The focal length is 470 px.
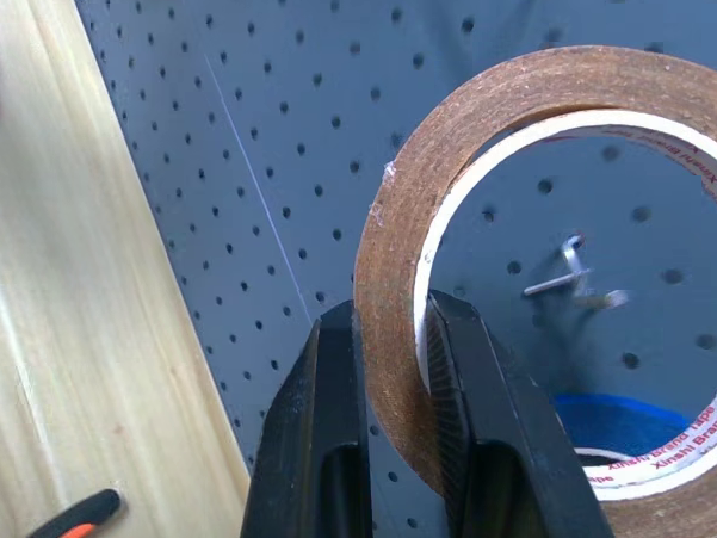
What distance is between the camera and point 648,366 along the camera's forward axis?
16.1 centimetres

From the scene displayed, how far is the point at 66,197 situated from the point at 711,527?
324 millimetres

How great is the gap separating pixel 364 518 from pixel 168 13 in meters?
0.30

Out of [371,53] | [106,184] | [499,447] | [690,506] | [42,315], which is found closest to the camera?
[499,447]

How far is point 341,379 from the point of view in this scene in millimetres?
71

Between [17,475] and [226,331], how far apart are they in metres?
0.12

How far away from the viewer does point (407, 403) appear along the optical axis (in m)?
0.09

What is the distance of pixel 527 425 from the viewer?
6.4 centimetres

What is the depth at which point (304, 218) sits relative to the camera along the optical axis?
23.7 centimetres

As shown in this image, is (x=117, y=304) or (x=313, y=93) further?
(x=117, y=304)

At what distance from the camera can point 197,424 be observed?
289 mm

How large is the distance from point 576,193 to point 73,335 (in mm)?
261

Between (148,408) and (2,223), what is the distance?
0.426ft

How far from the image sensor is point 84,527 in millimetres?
228

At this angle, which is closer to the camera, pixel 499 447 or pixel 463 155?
pixel 499 447

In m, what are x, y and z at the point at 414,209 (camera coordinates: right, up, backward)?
(0.012, 0.012, -0.097)

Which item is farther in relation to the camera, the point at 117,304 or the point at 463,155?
the point at 117,304

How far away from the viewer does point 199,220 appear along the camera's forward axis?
0.28 meters

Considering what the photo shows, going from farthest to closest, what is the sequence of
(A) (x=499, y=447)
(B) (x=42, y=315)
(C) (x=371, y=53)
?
(B) (x=42, y=315), (C) (x=371, y=53), (A) (x=499, y=447)

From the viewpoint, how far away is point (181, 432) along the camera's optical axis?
0.28m

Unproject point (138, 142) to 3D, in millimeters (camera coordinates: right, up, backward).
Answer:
(-144, 83, -306)

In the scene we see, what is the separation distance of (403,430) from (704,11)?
15.8 centimetres

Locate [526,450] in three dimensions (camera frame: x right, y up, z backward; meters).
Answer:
(0.022, -0.023, -0.061)
